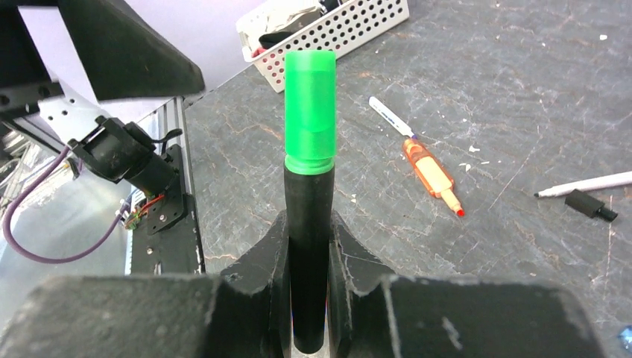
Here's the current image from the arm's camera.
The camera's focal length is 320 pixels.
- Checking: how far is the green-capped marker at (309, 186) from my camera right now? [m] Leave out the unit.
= 0.098
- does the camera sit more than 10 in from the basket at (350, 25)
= Yes.
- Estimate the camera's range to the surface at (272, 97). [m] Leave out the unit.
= 0.591
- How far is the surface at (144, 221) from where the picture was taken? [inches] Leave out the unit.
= 20.7
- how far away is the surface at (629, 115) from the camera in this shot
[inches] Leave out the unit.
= 12.0
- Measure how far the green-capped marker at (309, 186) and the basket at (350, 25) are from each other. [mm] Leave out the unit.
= 508
